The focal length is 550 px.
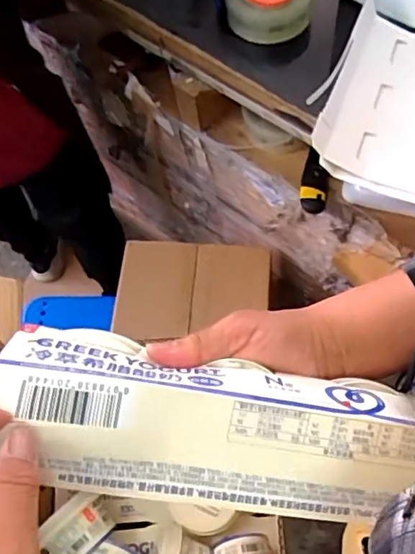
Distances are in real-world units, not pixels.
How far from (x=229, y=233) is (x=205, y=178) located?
0.495ft

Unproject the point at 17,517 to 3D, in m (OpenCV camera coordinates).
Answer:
(-0.080, 0.102, 0.235)

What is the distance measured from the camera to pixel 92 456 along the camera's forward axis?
0.30 meters

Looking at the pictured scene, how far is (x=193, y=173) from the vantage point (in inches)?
41.60

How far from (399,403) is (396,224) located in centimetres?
51.4

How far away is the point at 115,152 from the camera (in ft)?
4.02

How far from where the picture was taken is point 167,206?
1.31m

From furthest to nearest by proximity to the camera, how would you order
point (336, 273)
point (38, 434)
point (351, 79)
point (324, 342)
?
point (336, 273), point (351, 79), point (324, 342), point (38, 434)

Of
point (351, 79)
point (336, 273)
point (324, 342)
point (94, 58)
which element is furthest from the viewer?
point (94, 58)

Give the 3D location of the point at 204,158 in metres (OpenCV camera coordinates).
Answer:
(-0.002, -0.206, 0.974)

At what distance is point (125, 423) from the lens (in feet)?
0.99

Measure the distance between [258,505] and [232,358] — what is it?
0.297 ft

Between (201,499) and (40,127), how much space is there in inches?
28.39

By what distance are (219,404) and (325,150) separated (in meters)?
0.47

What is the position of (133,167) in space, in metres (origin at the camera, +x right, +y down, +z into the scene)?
(-0.163, -0.248, 1.281)

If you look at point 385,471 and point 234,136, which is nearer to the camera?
point 385,471

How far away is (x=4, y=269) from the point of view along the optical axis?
1.69 metres

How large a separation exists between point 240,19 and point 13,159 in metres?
0.42

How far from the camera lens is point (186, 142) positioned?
3.206 ft

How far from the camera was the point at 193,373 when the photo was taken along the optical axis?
1.091 ft

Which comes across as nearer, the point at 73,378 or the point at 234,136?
the point at 73,378

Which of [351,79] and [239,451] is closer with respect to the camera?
[239,451]

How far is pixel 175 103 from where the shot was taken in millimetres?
957
